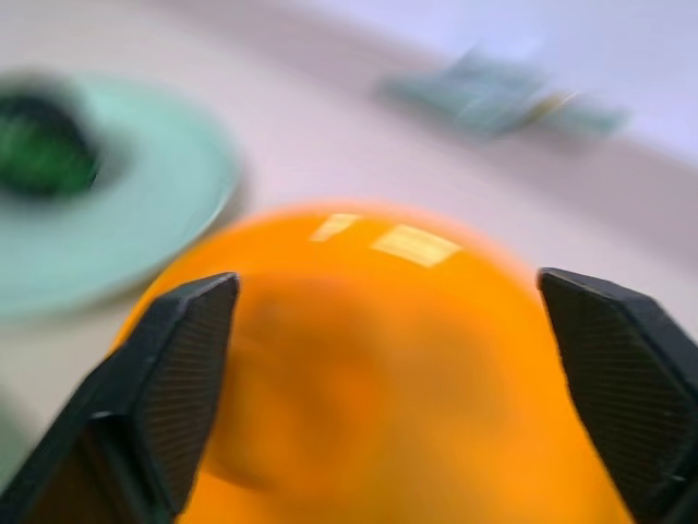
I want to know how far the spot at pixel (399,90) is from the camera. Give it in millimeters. 438
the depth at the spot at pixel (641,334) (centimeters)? 6.8
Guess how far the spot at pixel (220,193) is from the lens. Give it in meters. 0.264
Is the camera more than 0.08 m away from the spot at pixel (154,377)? No
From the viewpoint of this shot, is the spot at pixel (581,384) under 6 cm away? No
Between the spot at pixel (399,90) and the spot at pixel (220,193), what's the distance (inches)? 10.1
